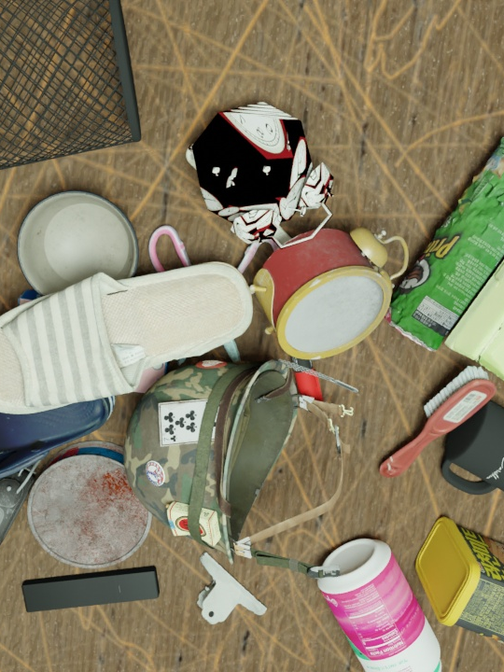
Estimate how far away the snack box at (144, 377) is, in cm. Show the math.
Opposite edges: (16, 300), (157, 380)
Real size across the view ≈ 16.7 cm
Size in pixels = √((157 − 16)² + (380 − 300)²) = 162 px
Focal length ≈ 860 px
Depth = focal length × real size ÷ size in pixels = 860 × 16.7 ÷ 162 = 88.7 cm
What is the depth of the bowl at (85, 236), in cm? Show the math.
Opposite edges: (17, 242), (138, 242)
Real size across the view ≈ 12.0 cm
Size in pixels = 138 − 17 = 121 px
Depth = focal length × real size ÷ size in pixels = 860 × 12.0 ÷ 121 = 85.3 cm
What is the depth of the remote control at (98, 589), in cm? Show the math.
Opposite edges: (23, 596), (158, 582)
Real size across the view ≈ 15.3 cm
Size in pixels = √((158 − 23)² + (596 − 582)²) = 136 px
Depth = focal length × real size ÷ size in pixels = 860 × 15.3 ÷ 136 = 96.8 cm
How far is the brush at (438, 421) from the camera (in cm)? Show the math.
Opposite edges: (379, 472), (488, 375)
Real size across the view ≈ 15.6 cm
Size in pixels = √((488 − 379)² + (472 − 375)²) = 146 px
Depth = focal length × real size ÷ size in pixels = 860 × 15.6 ÷ 146 = 91.9 cm
